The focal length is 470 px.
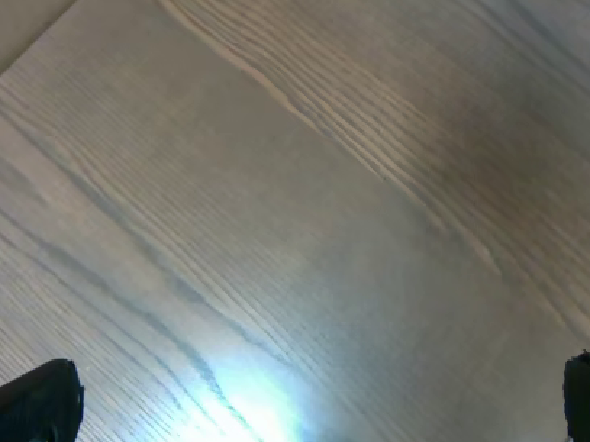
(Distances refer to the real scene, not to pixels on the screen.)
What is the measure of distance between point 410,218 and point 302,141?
0.424 feet

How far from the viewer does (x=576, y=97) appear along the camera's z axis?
0.439 metres

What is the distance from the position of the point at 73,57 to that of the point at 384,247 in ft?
1.232

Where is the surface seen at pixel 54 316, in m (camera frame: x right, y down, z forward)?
(-0.223, 0.089, 0.460)

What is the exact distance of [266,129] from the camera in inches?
18.45

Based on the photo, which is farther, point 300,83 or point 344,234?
point 300,83

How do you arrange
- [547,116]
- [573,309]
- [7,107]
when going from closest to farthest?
[573,309]
[547,116]
[7,107]

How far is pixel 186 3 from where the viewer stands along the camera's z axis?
0.503 metres

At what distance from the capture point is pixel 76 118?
49.3 centimetres

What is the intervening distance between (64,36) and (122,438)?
40.4cm

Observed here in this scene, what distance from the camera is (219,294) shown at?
0.446 m

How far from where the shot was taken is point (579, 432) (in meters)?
0.087

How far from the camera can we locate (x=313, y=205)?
0.450 meters

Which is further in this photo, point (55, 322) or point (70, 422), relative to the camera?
point (55, 322)

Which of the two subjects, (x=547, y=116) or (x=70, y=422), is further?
(x=547, y=116)

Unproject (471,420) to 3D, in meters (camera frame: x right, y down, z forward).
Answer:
(0.155, 0.176, 0.402)

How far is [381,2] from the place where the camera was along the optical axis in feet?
1.573

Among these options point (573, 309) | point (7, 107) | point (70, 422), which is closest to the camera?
point (70, 422)

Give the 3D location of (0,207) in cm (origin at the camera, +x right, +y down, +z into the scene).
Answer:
(-28.6, -1.3, 48.4)

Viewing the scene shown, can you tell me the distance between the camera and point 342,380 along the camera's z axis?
0.420 meters

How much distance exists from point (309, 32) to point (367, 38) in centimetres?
6.0

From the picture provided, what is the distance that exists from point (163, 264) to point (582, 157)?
41.4cm

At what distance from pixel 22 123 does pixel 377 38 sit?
371mm
